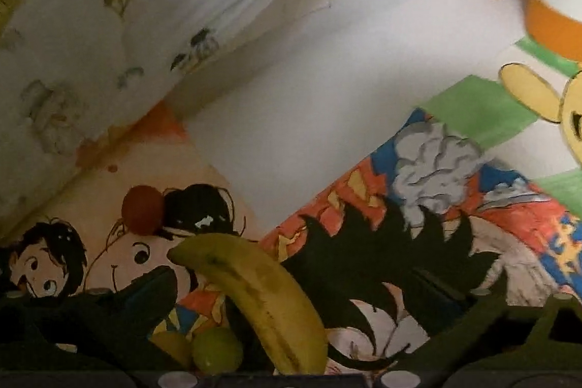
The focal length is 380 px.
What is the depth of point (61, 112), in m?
0.20
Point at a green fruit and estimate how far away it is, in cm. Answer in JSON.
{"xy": [216, 349], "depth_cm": 16.5}
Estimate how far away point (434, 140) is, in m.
0.23
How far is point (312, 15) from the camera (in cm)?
29.9
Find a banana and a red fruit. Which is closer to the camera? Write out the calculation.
Banana: at (289, 328), depth ≈ 15.6 cm
Red fruit: at (142, 205), depth ≈ 22.2 cm
Comparison: 15.6 < 22.2
Closer to the camera: banana
